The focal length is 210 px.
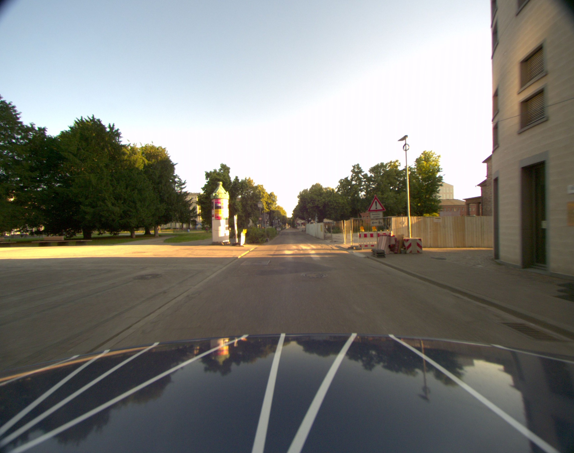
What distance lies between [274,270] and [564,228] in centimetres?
783

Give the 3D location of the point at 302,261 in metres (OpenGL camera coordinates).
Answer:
(0.71, -1.63, -9.92)

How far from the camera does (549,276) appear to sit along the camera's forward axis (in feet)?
18.6

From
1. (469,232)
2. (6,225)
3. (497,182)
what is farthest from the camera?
(6,225)

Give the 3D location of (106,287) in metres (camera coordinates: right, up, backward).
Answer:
(-5.02, -1.70, -5.73)

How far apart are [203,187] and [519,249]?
54.6 meters

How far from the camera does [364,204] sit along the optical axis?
4569 centimetres

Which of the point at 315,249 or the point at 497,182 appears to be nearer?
the point at 497,182

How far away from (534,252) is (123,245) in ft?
79.5

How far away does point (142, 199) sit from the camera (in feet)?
80.6

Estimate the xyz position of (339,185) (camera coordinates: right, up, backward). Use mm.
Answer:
(14198, 10982, -57366)

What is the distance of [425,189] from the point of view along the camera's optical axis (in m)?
61.2

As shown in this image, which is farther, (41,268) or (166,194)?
(166,194)

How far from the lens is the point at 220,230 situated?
677 inches

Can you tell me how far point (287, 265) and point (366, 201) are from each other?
41.4 metres

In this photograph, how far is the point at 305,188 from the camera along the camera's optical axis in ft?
229

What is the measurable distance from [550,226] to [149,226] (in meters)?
33.3

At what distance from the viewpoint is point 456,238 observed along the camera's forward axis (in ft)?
44.3

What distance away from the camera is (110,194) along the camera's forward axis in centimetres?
2288

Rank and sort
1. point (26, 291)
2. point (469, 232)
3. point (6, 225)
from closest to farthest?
point (26, 291), point (469, 232), point (6, 225)

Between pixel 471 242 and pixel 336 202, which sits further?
pixel 336 202

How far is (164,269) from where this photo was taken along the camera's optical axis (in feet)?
26.8

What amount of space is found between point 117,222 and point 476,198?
290 feet
